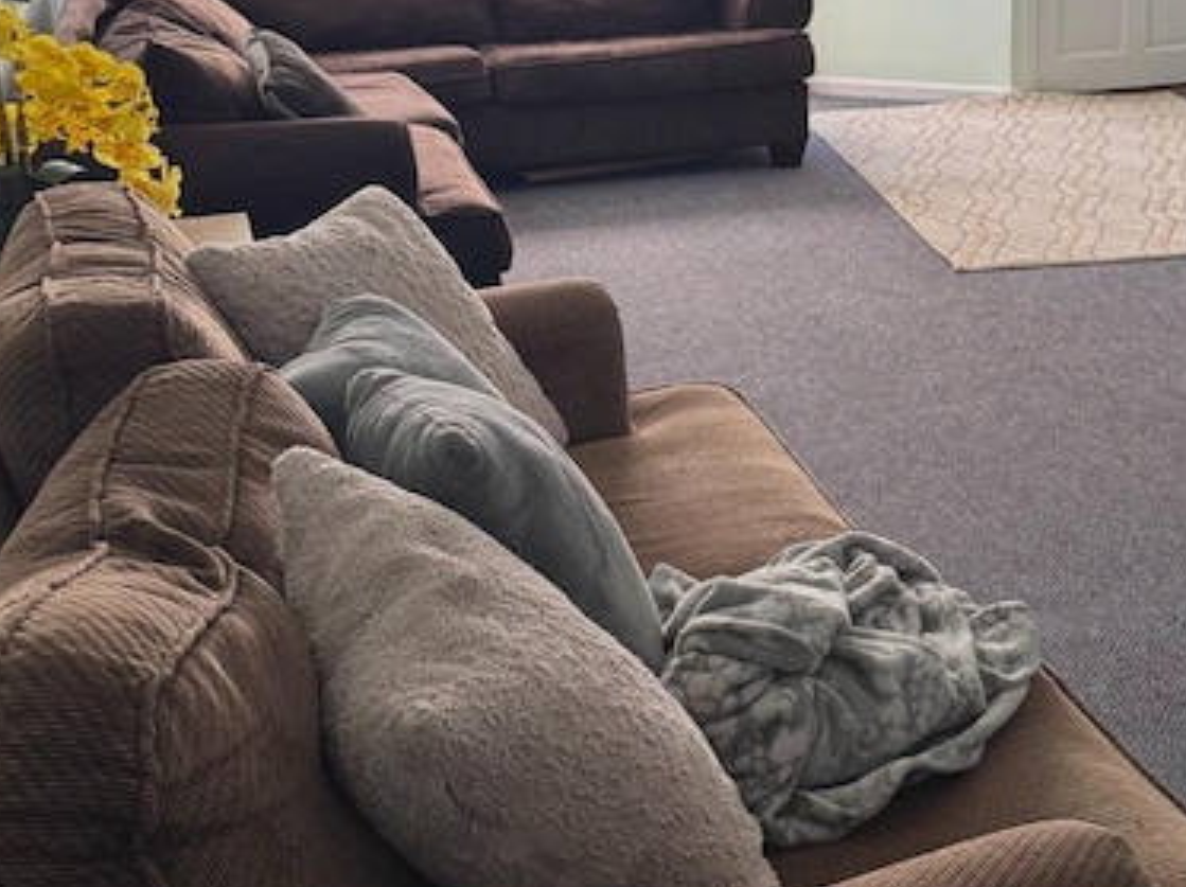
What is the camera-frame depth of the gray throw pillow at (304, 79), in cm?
447.3
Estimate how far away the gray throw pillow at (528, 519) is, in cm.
169.7
